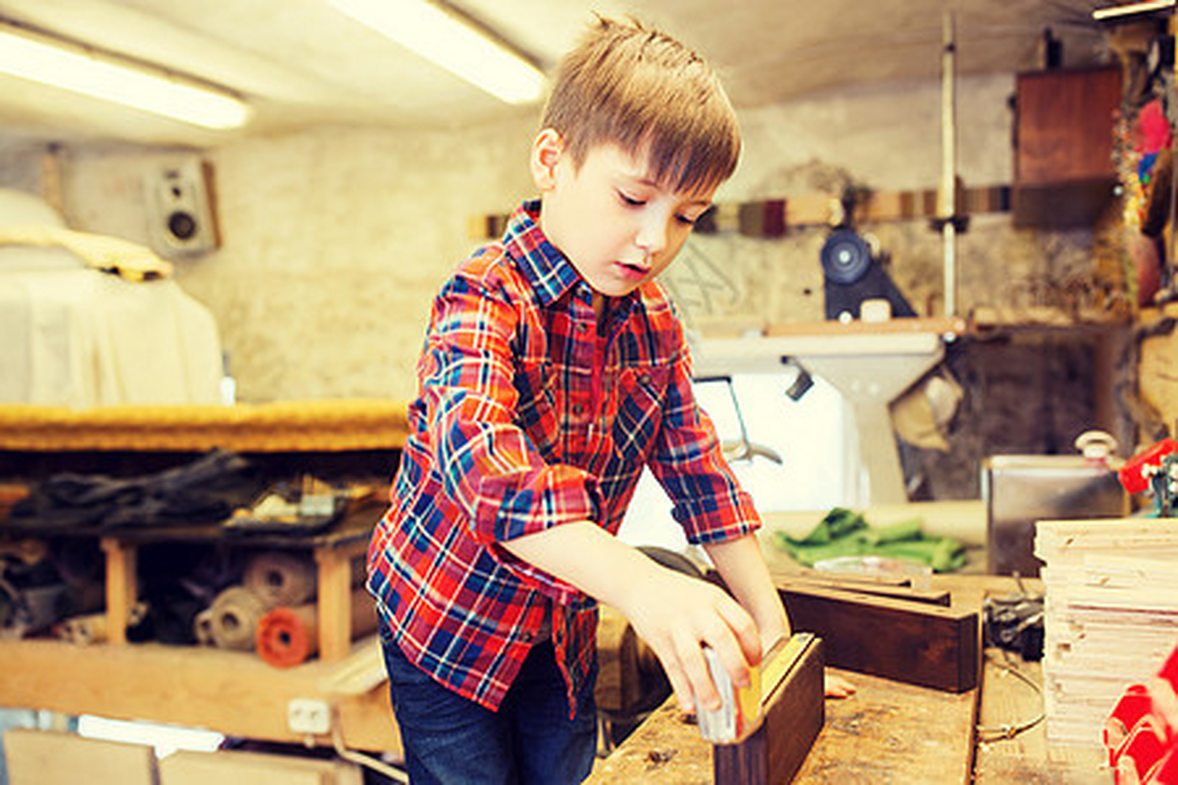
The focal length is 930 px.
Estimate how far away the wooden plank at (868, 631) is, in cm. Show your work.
Edge pixels: (791, 624), (982, 654)
Physical span ~ 21.7 cm
Span in pixels = sqrt((982 - 791)**2 + (654 - 624)**2) = 193 px
Depth = focal length * physical span / span in pixels = 930 * 21.7 / 193 = 104.6 cm
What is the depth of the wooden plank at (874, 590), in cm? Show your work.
Edge pixels: (776, 578), (950, 596)
Physical span ~ 21.6 cm
Span in pixels = sqrt((950 - 776)**2 + (596 - 578)**2) = 175 px
Depth = focal length * physical span / span in pixels = 930 * 21.6 / 175 = 114.8 cm
